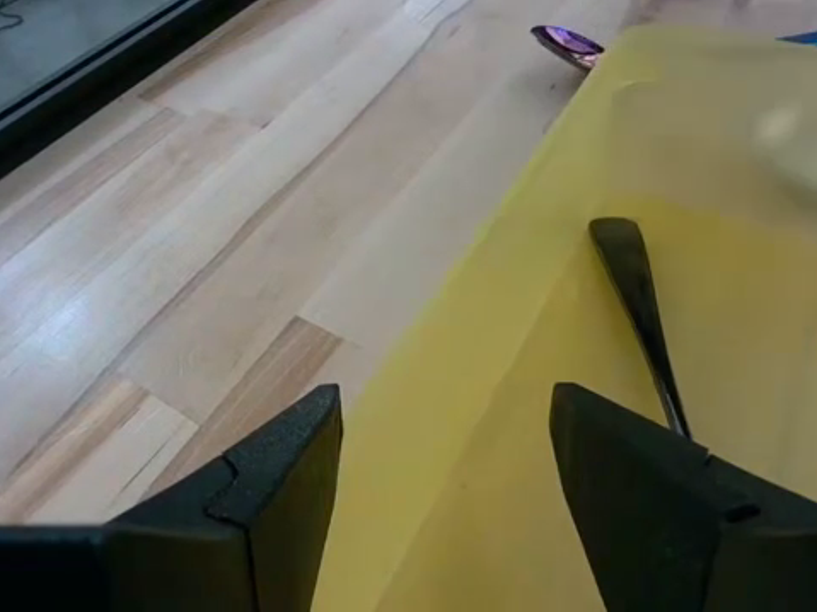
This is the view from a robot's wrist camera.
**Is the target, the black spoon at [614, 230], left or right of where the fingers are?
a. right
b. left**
a. right

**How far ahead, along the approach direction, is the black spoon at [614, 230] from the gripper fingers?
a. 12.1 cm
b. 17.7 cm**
a. 12.1 cm

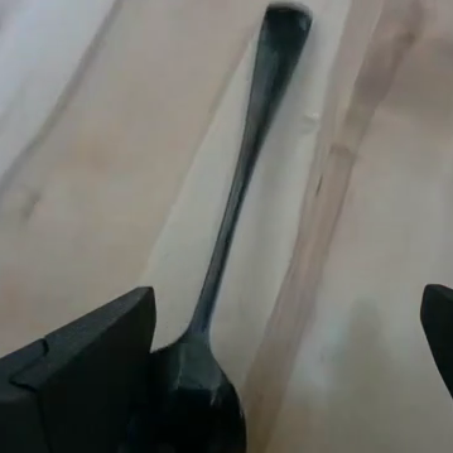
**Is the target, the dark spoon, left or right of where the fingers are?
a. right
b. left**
b. left

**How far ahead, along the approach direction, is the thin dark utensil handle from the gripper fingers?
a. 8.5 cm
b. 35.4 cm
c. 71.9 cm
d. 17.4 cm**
a. 8.5 cm

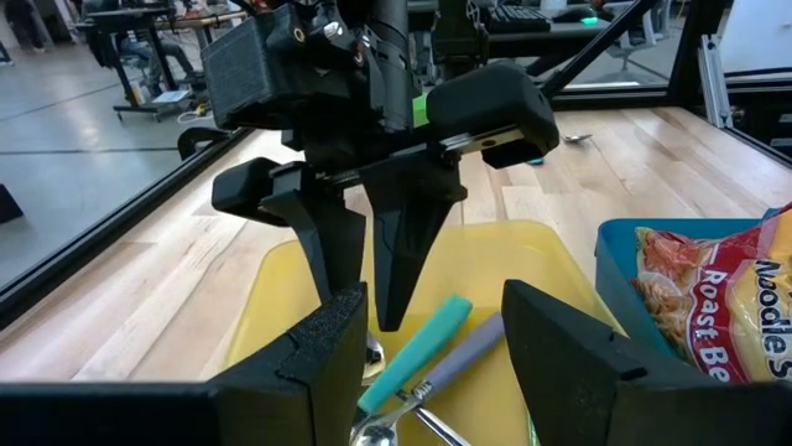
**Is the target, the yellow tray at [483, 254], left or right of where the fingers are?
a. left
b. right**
b. right

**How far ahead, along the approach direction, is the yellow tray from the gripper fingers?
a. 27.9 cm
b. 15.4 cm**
b. 15.4 cm

